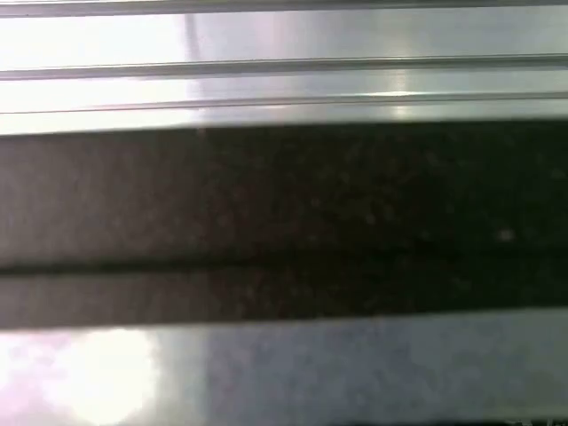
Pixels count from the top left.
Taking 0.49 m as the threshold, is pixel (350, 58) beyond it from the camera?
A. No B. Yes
A

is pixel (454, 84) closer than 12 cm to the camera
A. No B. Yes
A

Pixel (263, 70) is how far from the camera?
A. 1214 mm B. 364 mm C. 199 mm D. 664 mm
C

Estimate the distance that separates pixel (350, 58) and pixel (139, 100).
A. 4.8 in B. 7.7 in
A

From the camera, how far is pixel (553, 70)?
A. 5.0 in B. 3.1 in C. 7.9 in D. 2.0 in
C

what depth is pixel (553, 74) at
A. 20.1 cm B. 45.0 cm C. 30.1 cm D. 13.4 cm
A

